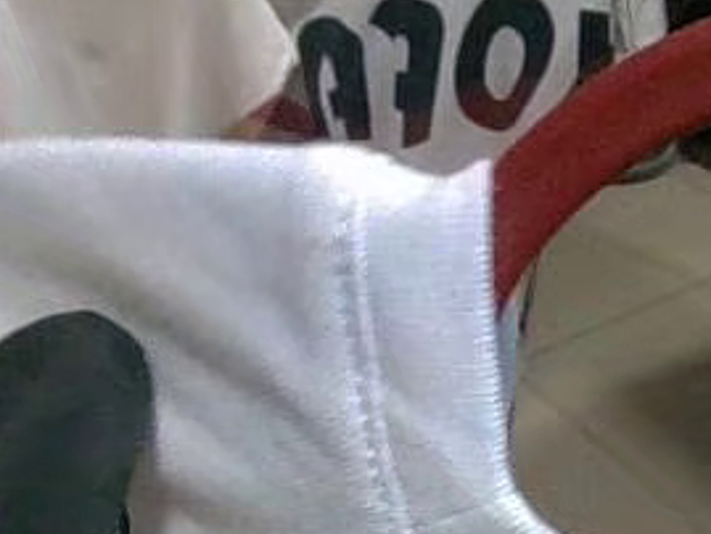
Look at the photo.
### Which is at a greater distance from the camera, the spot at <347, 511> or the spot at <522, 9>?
the spot at <522, 9>

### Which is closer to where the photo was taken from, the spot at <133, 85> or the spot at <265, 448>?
the spot at <265, 448>

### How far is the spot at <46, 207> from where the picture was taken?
108 mm

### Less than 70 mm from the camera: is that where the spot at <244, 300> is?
no

